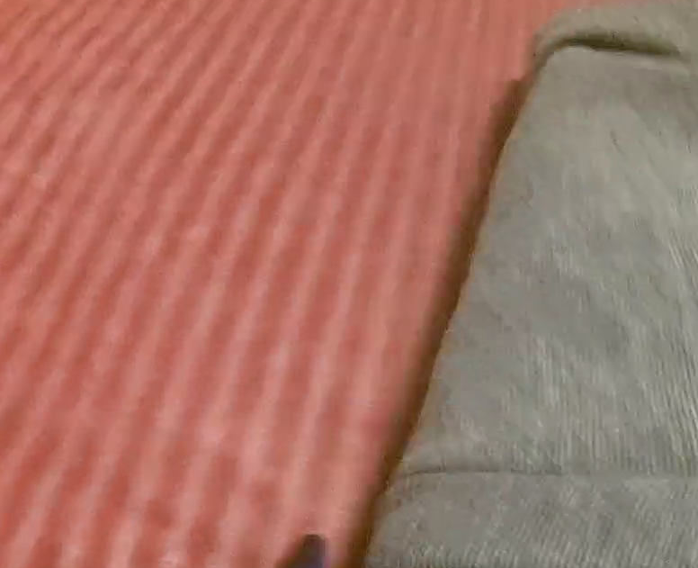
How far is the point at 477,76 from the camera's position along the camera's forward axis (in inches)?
12.81

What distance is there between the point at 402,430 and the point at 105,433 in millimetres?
90

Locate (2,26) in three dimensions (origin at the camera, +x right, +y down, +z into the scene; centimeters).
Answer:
(-15.6, -12.4, 26.9)

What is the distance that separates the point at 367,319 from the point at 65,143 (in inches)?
5.20

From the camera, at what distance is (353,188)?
0.261 m

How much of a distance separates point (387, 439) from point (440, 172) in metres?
0.122

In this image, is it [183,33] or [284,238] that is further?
[183,33]

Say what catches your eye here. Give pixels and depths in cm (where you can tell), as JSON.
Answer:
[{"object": "lower-centre hem", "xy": [554, 522]}, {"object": "bed", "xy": [58, 197], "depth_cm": 22.9}]

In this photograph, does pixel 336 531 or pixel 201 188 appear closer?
pixel 336 531

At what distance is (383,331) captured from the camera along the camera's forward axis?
0.228 metres

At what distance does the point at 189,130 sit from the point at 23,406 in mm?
125

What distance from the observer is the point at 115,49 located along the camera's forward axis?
277mm

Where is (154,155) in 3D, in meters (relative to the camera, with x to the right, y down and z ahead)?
(-0.073, -0.050, 0.250)

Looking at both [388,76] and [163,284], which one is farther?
[388,76]

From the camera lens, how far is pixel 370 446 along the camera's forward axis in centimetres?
20.3

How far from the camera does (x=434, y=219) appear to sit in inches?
10.37

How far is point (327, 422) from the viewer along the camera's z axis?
204 mm

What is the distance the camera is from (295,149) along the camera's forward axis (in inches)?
10.47
